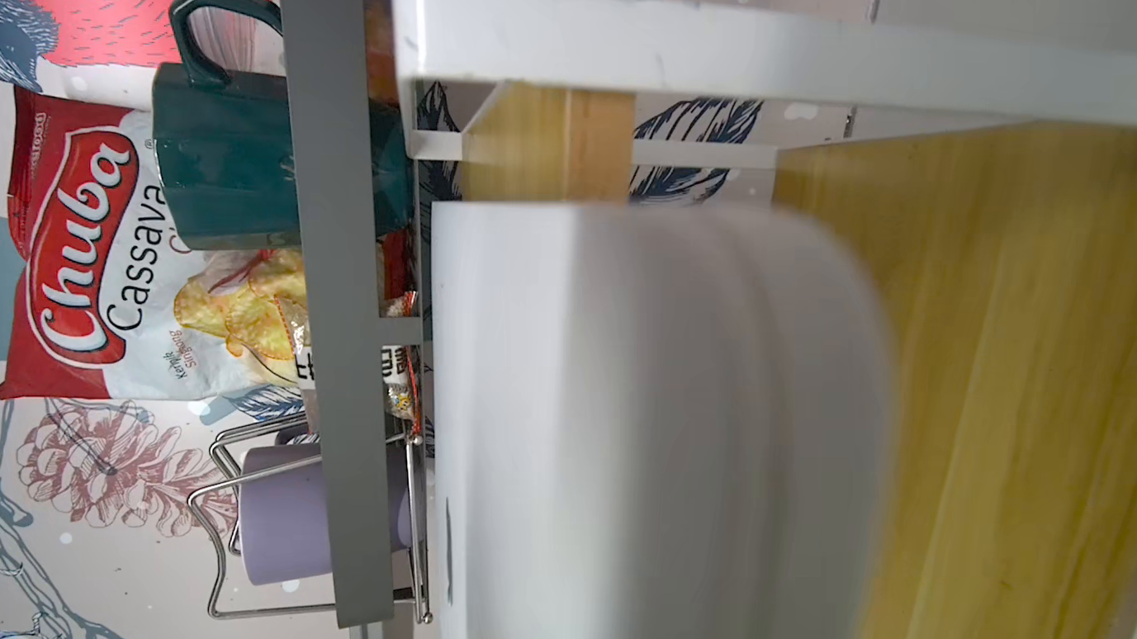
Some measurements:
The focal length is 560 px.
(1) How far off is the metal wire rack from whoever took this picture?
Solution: About 0.334 metres
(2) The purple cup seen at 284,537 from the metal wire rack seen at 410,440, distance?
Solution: About 0.092 metres
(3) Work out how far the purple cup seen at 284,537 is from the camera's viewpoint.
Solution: About 0.330 metres
